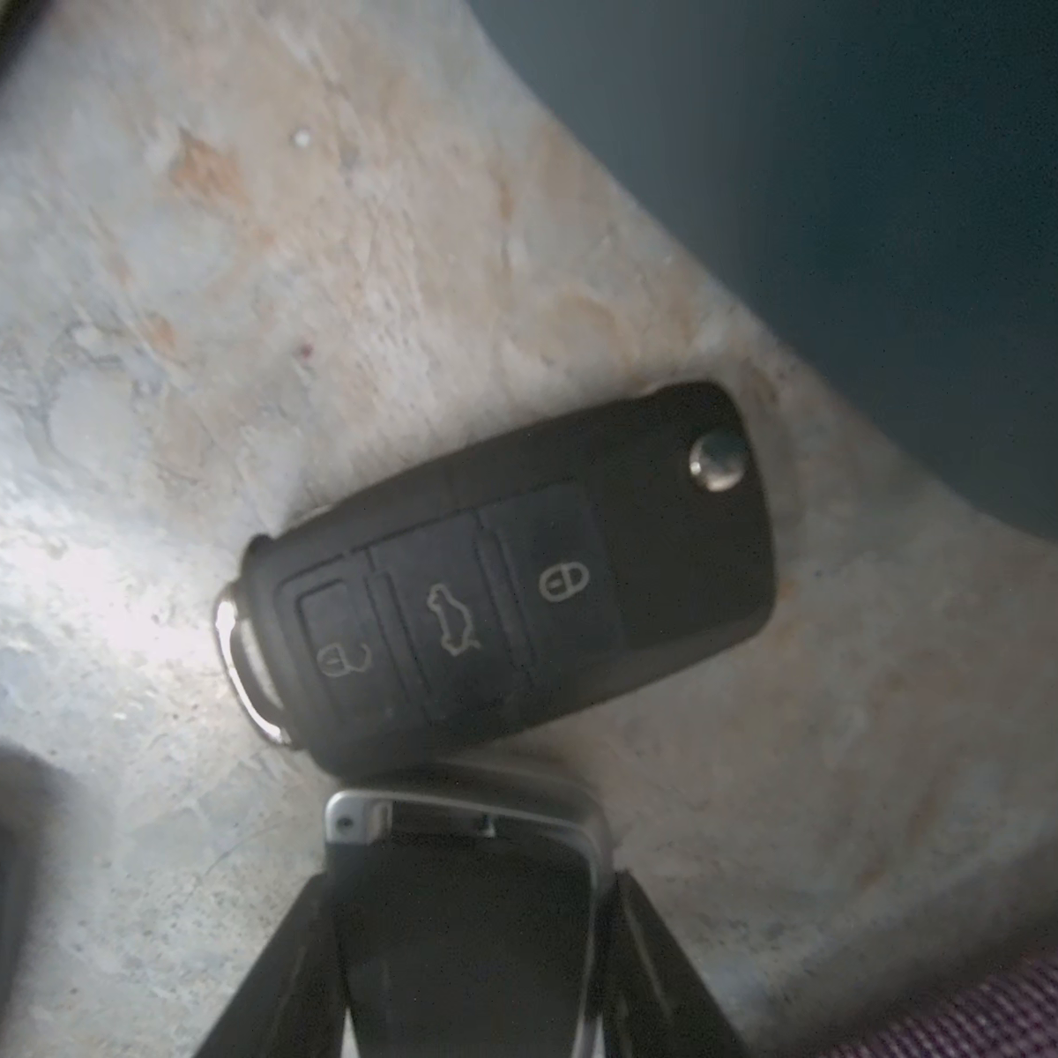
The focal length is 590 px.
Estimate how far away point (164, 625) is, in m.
0.086
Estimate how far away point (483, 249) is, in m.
0.076
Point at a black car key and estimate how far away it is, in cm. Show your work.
Pixel: (558, 563)
Edge pixels: (233, 683), (762, 492)
Apparent span = √((762 - 233)² + (683 - 492)²) = 562 px
Actual span ≈ 7.0 cm
Depth = focal length × actual span / apparent span = 590 × 7.0 / 562 = 7.3 cm
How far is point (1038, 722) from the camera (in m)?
0.099
